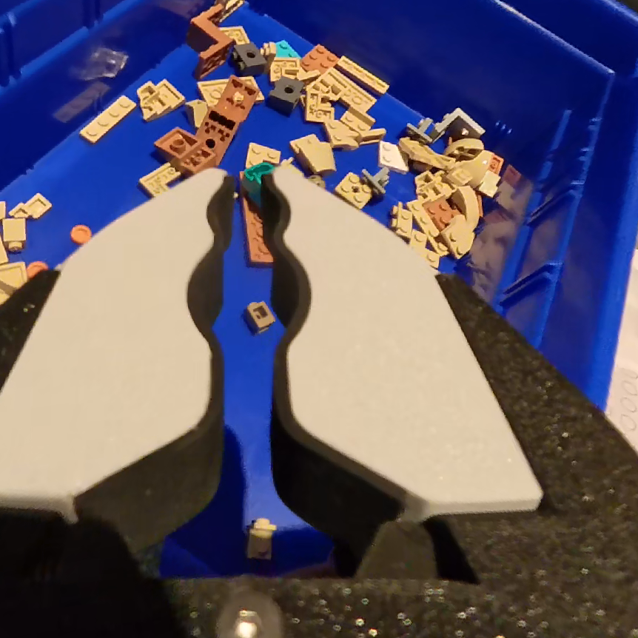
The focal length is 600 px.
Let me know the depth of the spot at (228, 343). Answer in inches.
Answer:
9.4
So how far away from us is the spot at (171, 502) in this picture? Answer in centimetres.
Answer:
7.4
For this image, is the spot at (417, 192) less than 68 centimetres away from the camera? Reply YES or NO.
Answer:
YES
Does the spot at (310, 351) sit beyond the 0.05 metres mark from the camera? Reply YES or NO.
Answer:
YES
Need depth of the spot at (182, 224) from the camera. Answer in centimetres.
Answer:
10.2
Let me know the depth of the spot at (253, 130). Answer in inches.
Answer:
11.4
